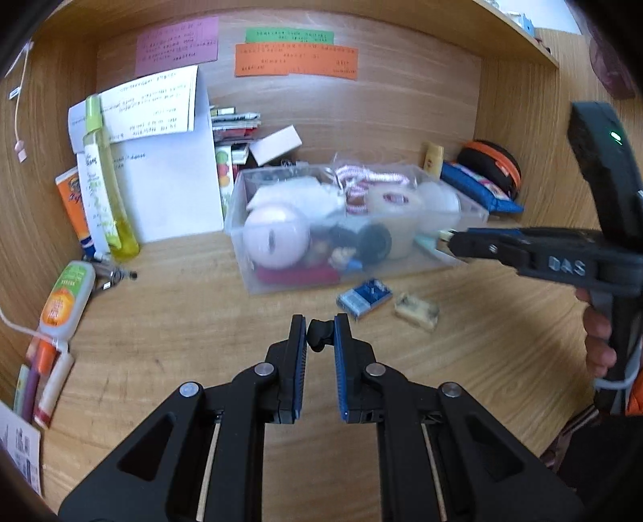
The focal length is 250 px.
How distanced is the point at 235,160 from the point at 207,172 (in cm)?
4.1

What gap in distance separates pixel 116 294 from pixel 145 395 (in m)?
0.140

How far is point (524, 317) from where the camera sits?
19.9 centimetres

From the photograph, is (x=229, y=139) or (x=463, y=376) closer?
(x=463, y=376)

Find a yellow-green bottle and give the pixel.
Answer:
(100, 176)

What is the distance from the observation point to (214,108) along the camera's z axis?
0.299m

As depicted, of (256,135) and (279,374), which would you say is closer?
(279,374)

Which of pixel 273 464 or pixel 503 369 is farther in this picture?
pixel 503 369

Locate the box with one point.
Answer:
(237, 224)

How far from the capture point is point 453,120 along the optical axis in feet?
1.428

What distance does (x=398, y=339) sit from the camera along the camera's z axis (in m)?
0.187

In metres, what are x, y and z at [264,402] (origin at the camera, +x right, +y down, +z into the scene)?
(-0.017, 0.043, 0.064)

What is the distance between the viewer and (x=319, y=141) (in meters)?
0.408

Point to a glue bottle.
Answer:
(66, 297)

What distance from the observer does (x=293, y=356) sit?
84mm

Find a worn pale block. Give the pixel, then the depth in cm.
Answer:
[416, 311], 20.1 cm

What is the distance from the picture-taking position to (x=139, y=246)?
0.274 metres

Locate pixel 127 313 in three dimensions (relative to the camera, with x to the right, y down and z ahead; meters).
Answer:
(-0.194, 0.054, 0.187)

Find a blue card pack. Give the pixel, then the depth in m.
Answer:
(363, 298), 0.216 m

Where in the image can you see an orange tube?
(74, 209)

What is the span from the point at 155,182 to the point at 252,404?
12.16 inches

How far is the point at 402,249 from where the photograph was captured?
227 millimetres

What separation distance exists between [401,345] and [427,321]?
34mm
